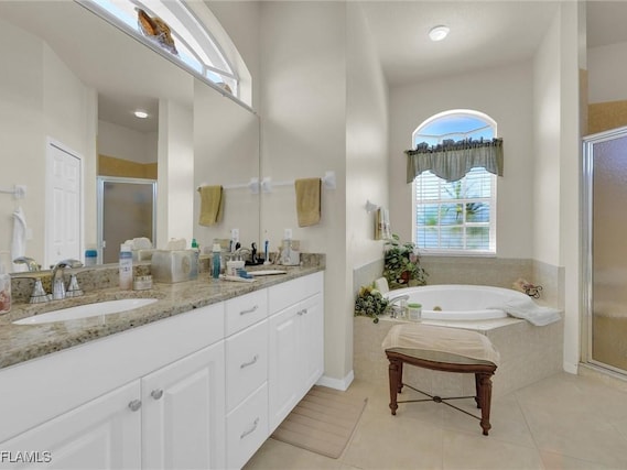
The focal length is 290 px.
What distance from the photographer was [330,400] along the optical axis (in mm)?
1982

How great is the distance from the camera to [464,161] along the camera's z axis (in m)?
3.37

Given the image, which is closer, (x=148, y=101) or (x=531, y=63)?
(x=148, y=101)

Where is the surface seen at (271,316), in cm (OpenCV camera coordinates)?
(-21, 43, 153)

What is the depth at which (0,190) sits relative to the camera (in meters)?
1.06

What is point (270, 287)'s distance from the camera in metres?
1.53

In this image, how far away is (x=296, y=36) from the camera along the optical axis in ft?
7.41

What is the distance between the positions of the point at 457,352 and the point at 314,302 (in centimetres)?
93

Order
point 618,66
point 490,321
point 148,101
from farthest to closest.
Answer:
point 618,66 > point 490,321 > point 148,101

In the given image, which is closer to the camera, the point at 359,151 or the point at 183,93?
the point at 183,93

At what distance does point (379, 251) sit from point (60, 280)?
2.62m

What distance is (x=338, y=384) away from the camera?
2105mm

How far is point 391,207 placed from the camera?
3768 mm

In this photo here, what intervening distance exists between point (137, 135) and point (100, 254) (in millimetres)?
625

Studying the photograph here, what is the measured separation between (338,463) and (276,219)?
63.1 inches

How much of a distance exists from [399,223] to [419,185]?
57cm

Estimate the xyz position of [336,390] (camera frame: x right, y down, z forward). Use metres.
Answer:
(0.18, 1.13, 2.10)

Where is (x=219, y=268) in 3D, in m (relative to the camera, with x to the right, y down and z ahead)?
(-0.55, 0.20, 1.76)

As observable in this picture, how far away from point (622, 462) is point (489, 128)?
3.24 m

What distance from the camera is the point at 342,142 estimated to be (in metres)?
2.09

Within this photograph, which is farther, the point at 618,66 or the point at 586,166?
the point at 618,66

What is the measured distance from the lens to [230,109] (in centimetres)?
214

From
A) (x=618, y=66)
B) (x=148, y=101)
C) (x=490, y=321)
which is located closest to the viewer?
(x=148, y=101)
